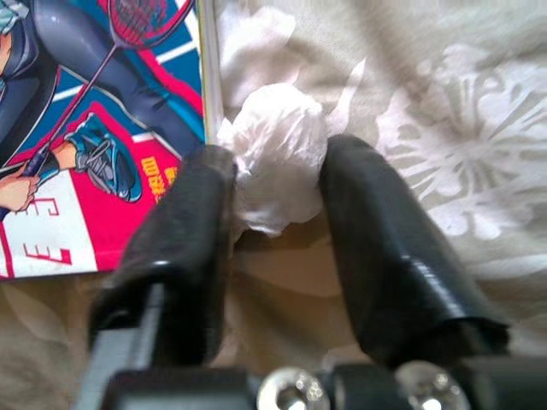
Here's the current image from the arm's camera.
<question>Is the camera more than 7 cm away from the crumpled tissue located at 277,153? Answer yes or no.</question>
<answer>yes</answer>
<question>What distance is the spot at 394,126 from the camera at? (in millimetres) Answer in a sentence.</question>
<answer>From the viewpoint of this photo, the spot at 394,126 is 95 mm away.</answer>
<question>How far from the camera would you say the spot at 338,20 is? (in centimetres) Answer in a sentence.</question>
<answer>The camera is separated from the spot at 338,20 by 9.6 cm.</answer>
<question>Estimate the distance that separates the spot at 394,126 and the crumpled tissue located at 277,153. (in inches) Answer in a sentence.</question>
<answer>The 3D distance between the spot at 394,126 and the crumpled tissue located at 277,153 comes to 1.3 in.</answer>
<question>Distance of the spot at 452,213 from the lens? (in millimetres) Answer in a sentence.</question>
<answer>The spot at 452,213 is at a depth of 92 mm.</answer>
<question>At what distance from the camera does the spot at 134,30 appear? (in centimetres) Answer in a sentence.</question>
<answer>The camera is separated from the spot at 134,30 by 10.3 cm.</answer>
